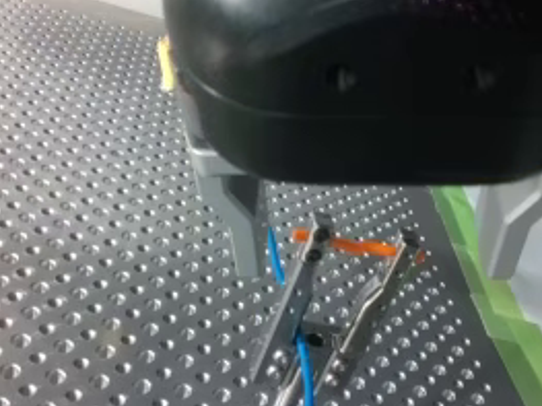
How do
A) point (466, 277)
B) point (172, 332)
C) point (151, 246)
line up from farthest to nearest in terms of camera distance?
point (466, 277) > point (151, 246) > point (172, 332)

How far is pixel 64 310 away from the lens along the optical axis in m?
0.344

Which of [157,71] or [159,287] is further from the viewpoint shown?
[157,71]

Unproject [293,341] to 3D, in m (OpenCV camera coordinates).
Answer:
(0.007, 0.043, 0.191)

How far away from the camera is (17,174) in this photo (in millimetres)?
435

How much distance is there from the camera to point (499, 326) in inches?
17.40

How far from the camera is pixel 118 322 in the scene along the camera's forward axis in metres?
0.348

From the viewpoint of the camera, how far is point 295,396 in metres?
0.205

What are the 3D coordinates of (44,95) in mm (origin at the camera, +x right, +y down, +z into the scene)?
(-183, -87, 535)

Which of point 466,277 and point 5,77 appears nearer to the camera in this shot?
point 466,277

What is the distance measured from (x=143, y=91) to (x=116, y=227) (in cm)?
21.6

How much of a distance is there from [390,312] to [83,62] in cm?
37.8

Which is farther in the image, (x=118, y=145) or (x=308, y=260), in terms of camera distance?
(x=118, y=145)

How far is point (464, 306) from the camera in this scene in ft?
1.481

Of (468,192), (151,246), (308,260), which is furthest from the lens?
(468,192)

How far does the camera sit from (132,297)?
366 millimetres

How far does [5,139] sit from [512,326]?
389 mm

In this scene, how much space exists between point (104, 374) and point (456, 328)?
9.38 inches

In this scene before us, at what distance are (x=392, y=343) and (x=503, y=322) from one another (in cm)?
10.9

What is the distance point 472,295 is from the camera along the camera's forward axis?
467mm

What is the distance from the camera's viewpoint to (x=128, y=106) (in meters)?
0.564

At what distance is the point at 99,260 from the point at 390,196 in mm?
279

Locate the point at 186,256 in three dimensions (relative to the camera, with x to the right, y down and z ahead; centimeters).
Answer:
(-5.4, 3.5, 41.1)
